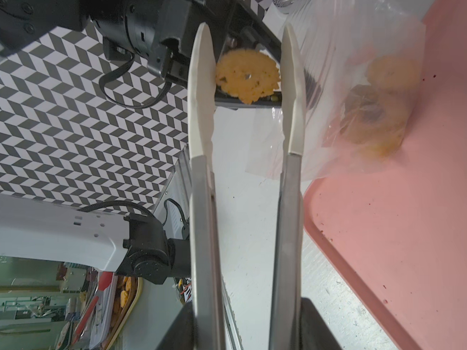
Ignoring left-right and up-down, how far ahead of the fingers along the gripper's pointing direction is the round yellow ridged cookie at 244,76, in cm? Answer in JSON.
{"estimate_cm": 11.2}
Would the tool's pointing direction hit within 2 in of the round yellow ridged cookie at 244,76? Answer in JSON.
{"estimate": false}
